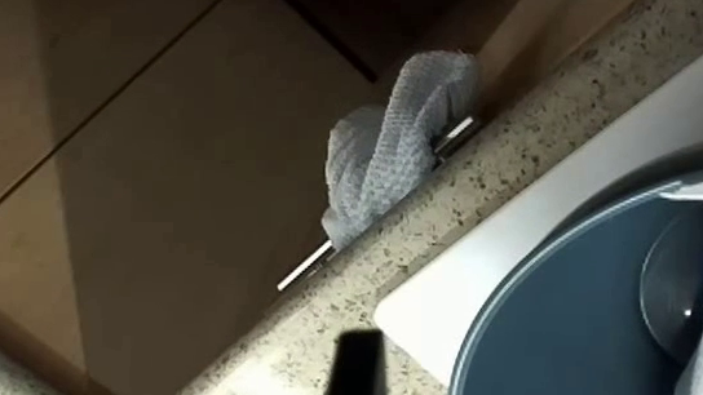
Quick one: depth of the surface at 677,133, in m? The depth is 0.446 meters.
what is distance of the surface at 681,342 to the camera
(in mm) I'd say 497 millimeters.
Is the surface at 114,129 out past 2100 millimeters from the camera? no
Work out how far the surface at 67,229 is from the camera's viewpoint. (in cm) The depth is 84.3 centimeters.
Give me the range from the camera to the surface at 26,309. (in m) Somewhere near 0.769 meters.
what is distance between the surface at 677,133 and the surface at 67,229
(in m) I'd say 0.563 meters.
